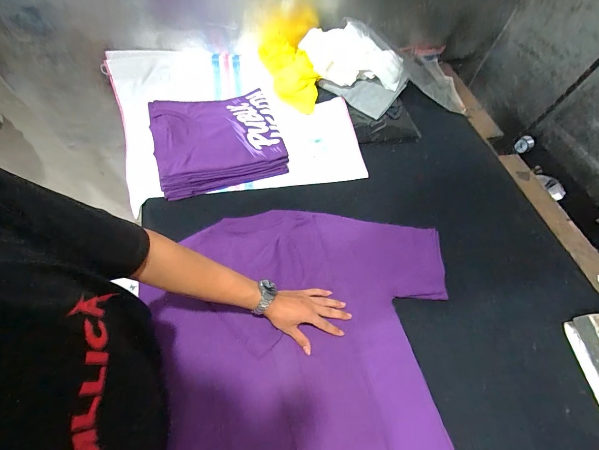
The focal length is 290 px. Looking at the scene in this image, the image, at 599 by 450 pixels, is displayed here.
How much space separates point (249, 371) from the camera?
565 mm

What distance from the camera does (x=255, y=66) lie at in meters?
0.978

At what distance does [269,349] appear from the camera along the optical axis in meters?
0.578

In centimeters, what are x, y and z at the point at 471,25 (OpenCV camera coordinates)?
(65.7, -76.2, 109.8)

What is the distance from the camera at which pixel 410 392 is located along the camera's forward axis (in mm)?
550

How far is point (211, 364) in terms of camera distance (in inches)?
22.18

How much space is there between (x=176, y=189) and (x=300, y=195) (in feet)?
1.052

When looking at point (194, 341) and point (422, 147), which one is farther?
point (422, 147)

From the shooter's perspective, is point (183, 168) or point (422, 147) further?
point (422, 147)

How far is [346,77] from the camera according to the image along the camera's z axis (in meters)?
0.867

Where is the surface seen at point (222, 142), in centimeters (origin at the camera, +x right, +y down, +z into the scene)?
(-19.4, -20.9, 72.4)

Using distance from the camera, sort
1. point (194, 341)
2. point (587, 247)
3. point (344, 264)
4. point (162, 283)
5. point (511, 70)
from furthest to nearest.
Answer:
point (511, 70)
point (587, 247)
point (344, 264)
point (194, 341)
point (162, 283)

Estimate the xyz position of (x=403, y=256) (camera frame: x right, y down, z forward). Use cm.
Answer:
(24.6, 7.4, 68.1)

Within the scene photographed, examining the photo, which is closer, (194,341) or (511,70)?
(194,341)

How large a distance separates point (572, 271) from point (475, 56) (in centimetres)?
96.1

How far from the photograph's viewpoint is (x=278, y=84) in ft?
3.093

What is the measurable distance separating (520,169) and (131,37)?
124.0cm

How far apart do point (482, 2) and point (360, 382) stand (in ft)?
4.347

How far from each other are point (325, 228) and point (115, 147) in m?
0.867

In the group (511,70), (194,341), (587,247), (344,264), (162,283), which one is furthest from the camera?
(511,70)

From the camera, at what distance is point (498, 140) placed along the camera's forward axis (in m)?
0.957

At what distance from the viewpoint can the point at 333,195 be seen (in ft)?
2.666

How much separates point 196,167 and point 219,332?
37.7 cm
